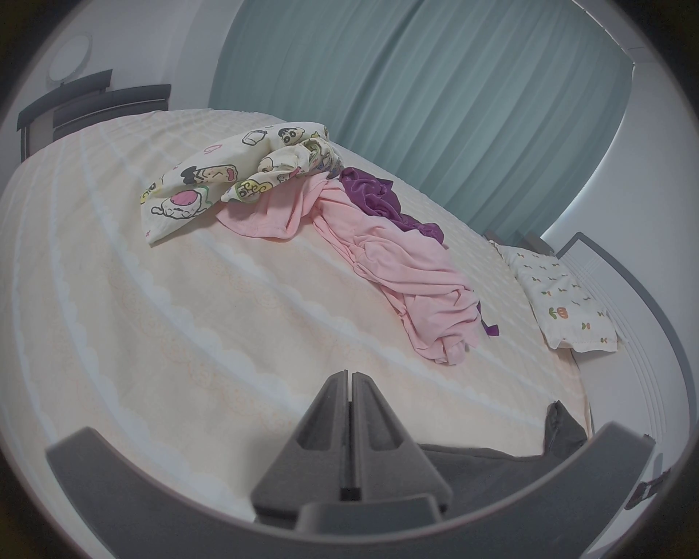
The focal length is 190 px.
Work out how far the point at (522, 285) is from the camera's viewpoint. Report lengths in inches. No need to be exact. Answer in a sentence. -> The distance between the lens and the point at (522, 285) is 23 inches.
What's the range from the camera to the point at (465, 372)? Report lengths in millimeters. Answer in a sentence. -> From the viewpoint of this photo, the point at (465, 372) is 195 millimeters away.
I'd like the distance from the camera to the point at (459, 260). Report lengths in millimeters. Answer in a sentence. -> The estimated depth of the point at (459, 260) from the camera is 447 millimeters.
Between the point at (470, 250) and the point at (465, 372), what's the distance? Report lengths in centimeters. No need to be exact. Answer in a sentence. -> Measured point to point, the point at (470, 250) and the point at (465, 372) are 51 centimeters apart.
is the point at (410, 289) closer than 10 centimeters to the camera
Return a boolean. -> False
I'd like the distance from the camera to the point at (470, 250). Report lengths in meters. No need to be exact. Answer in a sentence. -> From where the picture was taken, the point at (470, 250) is about 0.57 meters away.
